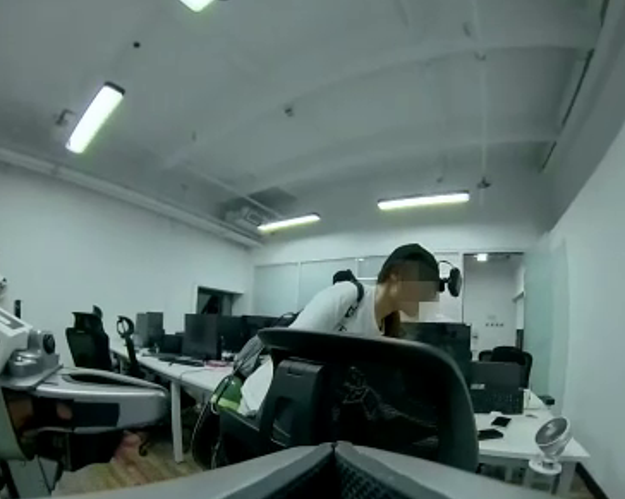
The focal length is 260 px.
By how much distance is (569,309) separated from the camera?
1.84m

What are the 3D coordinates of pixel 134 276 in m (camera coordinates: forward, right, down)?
(3.690, -2.763, 0.308)

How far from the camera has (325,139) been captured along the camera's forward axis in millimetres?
3382

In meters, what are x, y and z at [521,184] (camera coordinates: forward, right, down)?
(3.197, 2.996, -1.122)

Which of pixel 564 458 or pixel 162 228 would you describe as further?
pixel 162 228

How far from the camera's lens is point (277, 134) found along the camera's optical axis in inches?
130.93

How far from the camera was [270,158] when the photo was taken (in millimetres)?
3807

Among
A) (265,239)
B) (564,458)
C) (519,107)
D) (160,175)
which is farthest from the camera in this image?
(265,239)

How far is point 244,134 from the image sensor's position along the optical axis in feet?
10.89

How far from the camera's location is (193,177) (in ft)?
13.72

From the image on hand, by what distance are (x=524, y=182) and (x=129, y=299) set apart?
240.99 inches

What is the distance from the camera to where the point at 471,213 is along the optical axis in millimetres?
3490

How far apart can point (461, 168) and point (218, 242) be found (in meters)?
4.40

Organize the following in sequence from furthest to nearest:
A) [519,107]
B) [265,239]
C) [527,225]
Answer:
[265,239], [527,225], [519,107]

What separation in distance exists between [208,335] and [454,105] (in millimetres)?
3440

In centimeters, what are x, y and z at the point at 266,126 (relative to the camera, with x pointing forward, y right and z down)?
(317.4, -56.2, -152.1)

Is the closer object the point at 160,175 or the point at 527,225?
the point at 527,225

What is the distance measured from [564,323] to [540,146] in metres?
2.35

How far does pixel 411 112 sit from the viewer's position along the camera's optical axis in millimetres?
2775

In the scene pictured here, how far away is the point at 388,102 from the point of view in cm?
269.0

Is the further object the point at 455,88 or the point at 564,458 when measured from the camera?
the point at 455,88

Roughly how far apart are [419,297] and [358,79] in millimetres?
2525

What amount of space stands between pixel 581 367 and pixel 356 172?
3.77m
